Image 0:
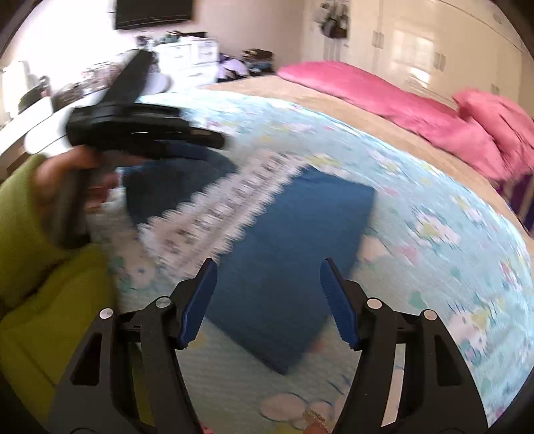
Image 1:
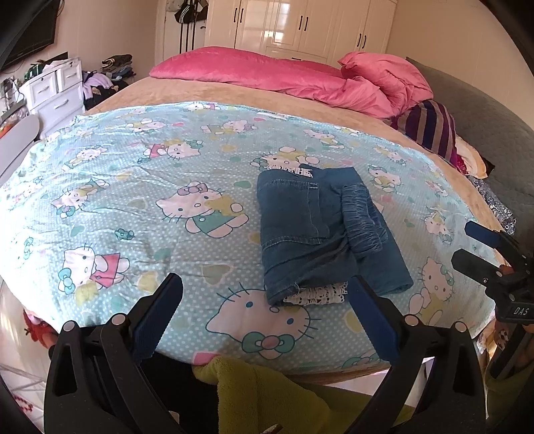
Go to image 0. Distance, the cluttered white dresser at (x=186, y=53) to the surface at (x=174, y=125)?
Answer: 177.9 cm
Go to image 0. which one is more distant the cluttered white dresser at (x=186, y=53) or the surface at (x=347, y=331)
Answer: the cluttered white dresser at (x=186, y=53)
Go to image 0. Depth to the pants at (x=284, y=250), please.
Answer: 20.6 cm
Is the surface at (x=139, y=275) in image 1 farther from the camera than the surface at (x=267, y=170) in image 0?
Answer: no
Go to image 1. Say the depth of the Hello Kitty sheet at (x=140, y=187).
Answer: 28.4 cm
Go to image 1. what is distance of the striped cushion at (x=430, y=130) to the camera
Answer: 70.2 cm
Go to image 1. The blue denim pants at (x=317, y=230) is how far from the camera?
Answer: 21.1 cm
